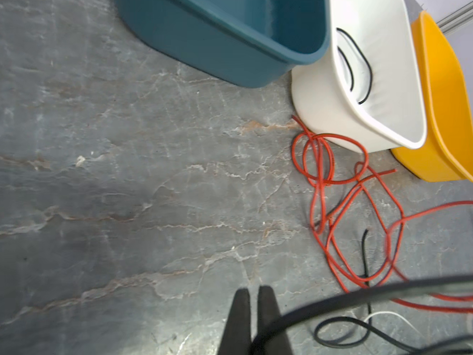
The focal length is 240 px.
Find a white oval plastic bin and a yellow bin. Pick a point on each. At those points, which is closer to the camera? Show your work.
White oval plastic bin: pixel (378, 125), depth: about 20.7 cm
Yellow bin: pixel (447, 159), depth: about 30.6 cm
Comparison: 20.7 < 30.6
Closer: white oval plastic bin
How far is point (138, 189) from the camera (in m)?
0.152
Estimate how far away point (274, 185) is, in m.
0.215
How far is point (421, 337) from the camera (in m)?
0.297
